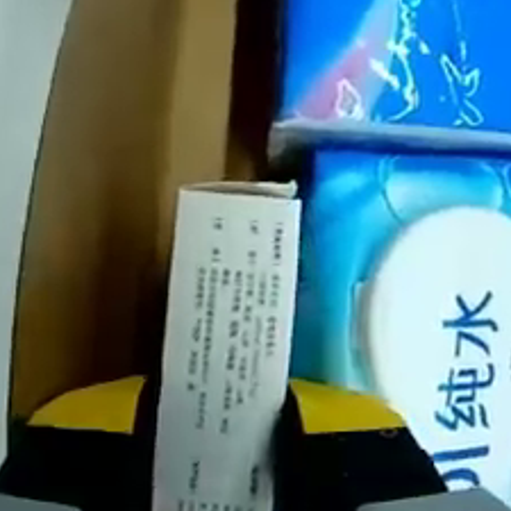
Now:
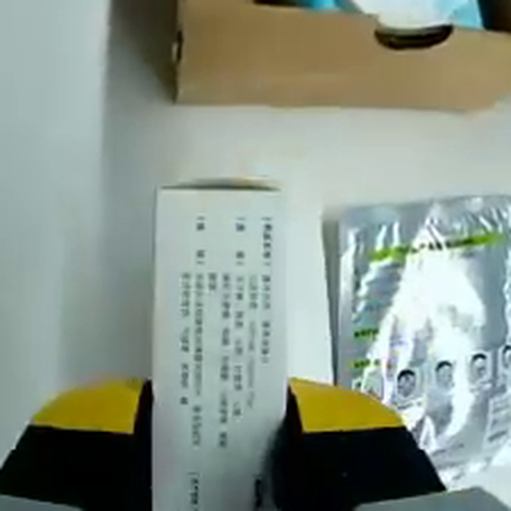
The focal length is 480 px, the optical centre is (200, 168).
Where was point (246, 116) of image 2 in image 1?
out of view
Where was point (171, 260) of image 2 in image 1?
moved
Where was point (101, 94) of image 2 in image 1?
hidden
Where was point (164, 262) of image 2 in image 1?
moved
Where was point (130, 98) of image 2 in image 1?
hidden
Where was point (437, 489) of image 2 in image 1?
on the gripper
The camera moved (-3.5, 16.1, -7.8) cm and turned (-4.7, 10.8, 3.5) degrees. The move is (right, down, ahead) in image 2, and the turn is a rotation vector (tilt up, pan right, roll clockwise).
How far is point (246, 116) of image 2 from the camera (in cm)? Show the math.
Same point in image 1: out of view, so can't triangulate
Estimated depth ~ 22.6 cm
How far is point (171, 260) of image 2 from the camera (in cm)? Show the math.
Same point in image 1: it moved, so can't triangulate
Estimated depth ~ 10.0 cm
